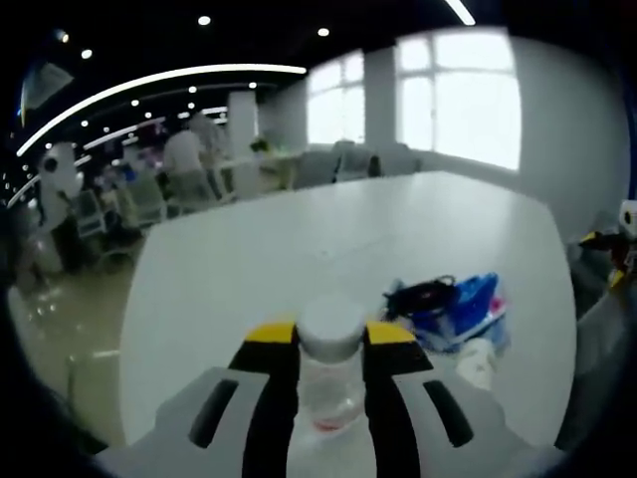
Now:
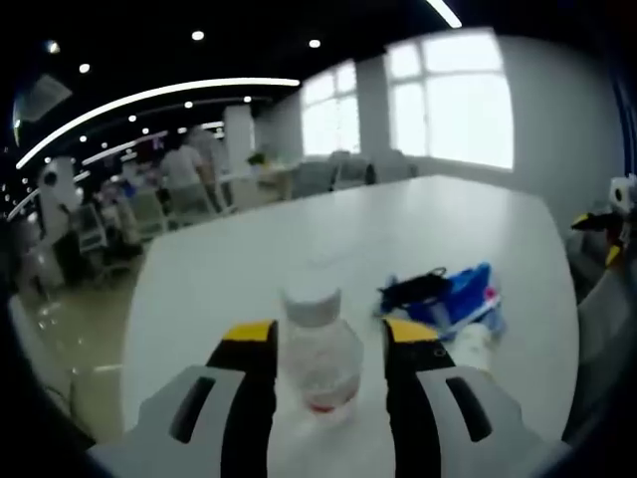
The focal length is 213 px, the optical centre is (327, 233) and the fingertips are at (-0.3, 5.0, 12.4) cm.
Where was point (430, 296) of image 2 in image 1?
[437, 306]
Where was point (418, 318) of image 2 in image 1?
[422, 327]
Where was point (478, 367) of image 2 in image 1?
[479, 386]
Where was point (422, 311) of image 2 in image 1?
[428, 321]
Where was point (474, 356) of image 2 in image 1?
[478, 374]
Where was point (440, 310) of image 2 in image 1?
[446, 321]
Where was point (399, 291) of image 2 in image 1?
[405, 298]
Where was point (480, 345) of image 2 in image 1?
[485, 362]
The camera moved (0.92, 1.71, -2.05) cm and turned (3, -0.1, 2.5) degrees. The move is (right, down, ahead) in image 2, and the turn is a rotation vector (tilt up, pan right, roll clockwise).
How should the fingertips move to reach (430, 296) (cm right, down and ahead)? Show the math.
Match in image 1: (437, 306)
Lens distortion: too large to triangulate
Estimated depth ≈ 26.9 cm
Right of the camera ≈ 14.7 cm
Down from the camera ≈ 8.9 cm
From the fingertips = (right, down, depth) - fingertips = (14.7, 8.9, 26.9) - (-0.3, 5.0, 12.4) = (15.0, 3.9, 14.5) cm
If I closed now, would that point be between the fingertips? no
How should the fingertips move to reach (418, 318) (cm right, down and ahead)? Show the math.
Match in image 1: (422, 327)
Lens distortion: too large to triangulate
Estimated depth ≈ 27.6 cm
Right of the camera ≈ 13.5 cm
Down from the camera ≈ 12.5 cm
From the fingertips = (right, down, depth) - fingertips = (13.5, 12.5, 27.6) - (-0.3, 5.0, 12.4) = (13.8, 7.5, 15.2) cm
If I closed now, would that point be between the fingertips? no
